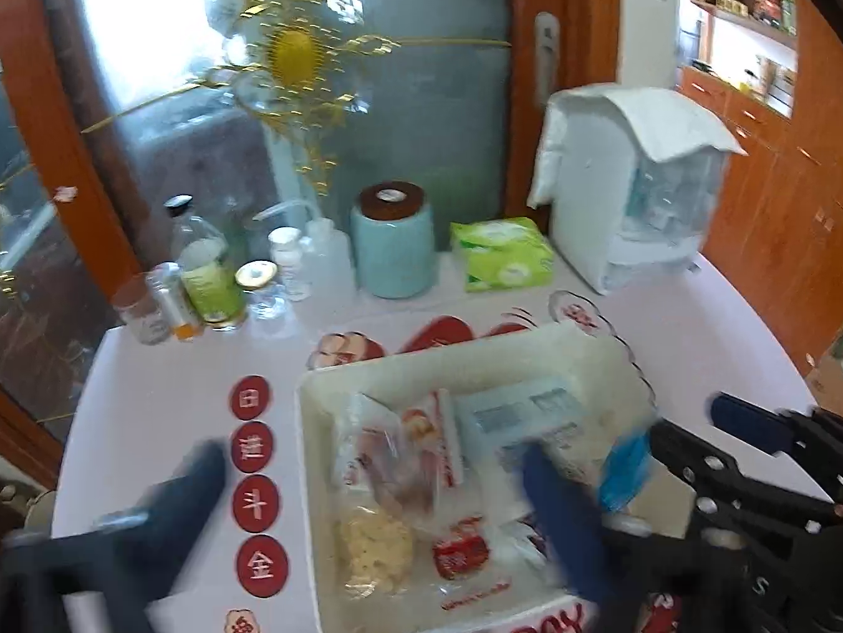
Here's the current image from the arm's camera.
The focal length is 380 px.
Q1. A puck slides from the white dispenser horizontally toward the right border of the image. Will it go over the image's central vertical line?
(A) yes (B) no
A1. (B) no

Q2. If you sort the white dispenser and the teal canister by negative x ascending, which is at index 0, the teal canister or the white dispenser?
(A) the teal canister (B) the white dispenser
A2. (B) the white dispenser

